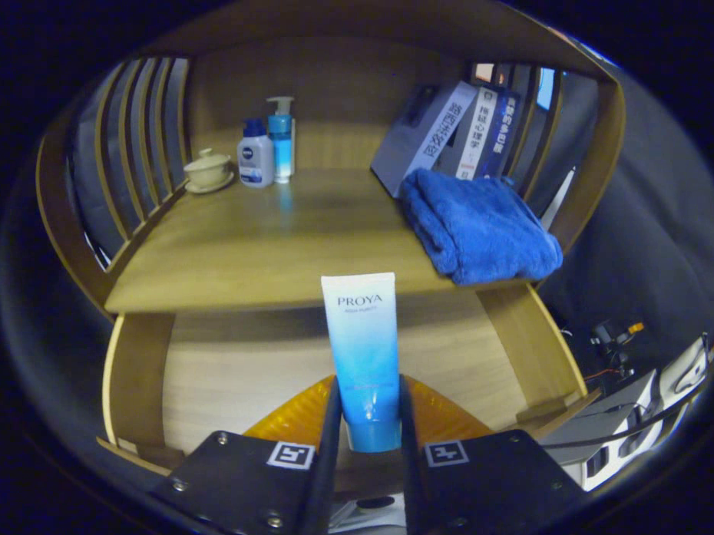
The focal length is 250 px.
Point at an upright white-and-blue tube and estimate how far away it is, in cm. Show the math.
Location: (361, 349)
Edges: (334, 366), (399, 362)
Span in pixels = √((399 - 334)² + (366 - 362)²) = 65 px
Actual span ≈ 3.3 cm
Distance from the camera = focal length × actual span / span in pixels = 250 × 3.3 / 65 = 12.7 cm
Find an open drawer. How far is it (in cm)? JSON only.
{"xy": [235, 369], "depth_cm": 26.2}
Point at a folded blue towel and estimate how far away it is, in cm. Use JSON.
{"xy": [477, 226], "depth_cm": 22.4}
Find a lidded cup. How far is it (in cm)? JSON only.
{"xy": [208, 169], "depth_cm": 28.7}
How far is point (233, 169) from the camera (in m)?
0.38
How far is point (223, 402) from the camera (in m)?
0.23
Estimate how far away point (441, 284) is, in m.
0.24
